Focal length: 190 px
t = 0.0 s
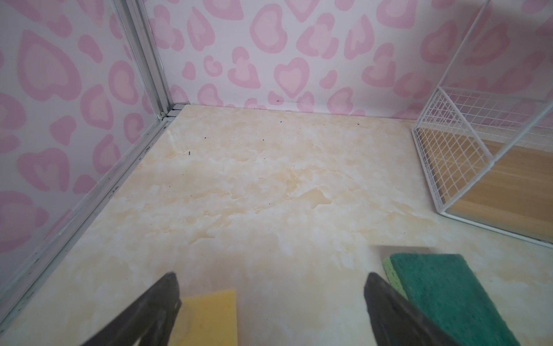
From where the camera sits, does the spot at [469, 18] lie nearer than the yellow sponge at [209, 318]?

No.

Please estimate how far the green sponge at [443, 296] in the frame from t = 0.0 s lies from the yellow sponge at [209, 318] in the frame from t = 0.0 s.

194 millimeters.

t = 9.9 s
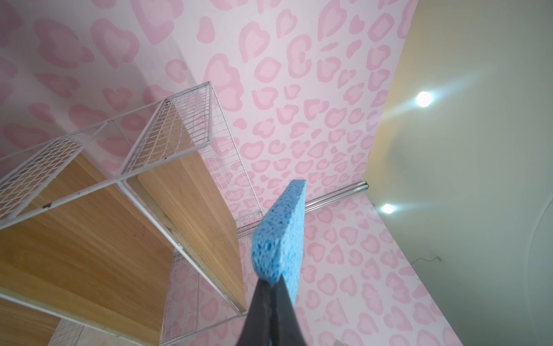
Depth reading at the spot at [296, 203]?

123 millimeters.

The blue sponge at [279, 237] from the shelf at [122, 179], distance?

140 millimeters.

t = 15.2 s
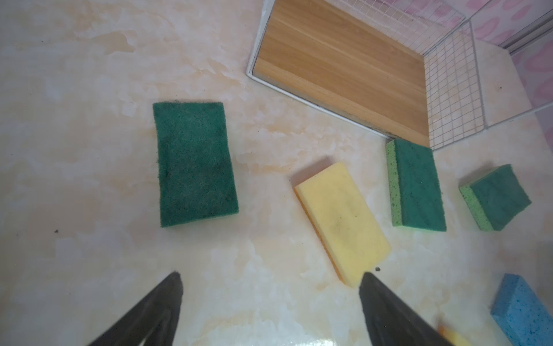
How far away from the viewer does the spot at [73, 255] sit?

162 millimeters.

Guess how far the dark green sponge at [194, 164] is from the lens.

188 millimeters.

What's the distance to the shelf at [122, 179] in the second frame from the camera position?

153 millimeters.

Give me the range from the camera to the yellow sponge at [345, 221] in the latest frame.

217 millimeters.

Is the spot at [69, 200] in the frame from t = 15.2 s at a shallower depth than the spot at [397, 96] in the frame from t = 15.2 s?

Yes.

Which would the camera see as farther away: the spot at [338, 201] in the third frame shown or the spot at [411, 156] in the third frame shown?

The spot at [411, 156] in the third frame shown.

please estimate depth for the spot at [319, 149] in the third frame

258 millimeters.

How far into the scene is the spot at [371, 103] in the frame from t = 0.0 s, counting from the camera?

430 millimeters.

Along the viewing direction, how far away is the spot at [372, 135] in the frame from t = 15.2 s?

292 millimeters.

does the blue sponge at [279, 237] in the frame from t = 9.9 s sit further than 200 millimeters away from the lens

No.

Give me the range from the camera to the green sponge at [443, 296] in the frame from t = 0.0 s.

163 millimeters.

